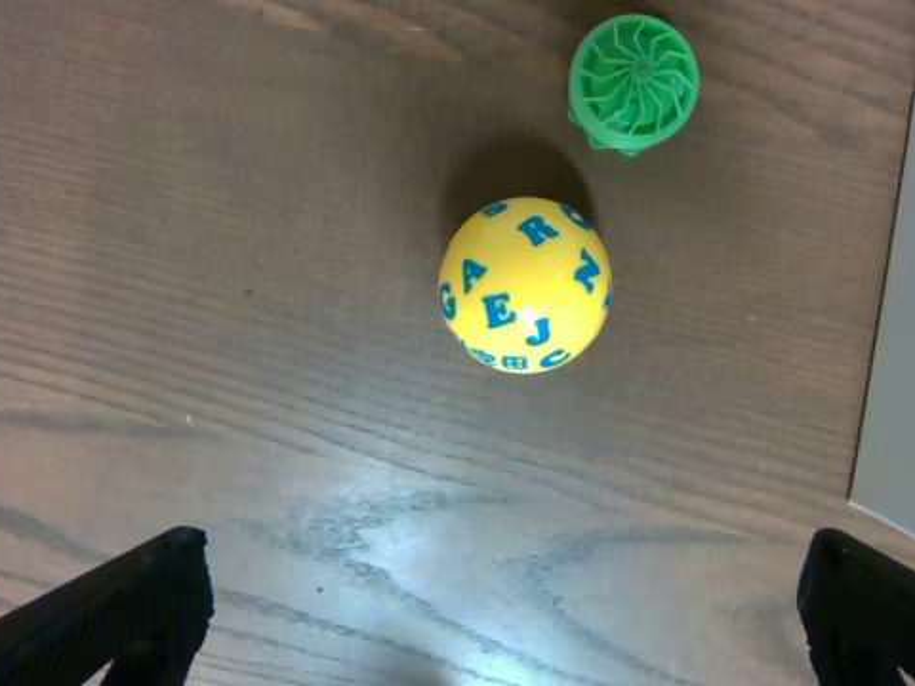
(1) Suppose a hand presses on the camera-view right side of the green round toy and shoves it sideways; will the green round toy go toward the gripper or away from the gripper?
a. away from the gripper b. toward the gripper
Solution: b
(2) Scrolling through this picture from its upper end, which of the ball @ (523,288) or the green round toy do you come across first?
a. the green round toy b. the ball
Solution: a
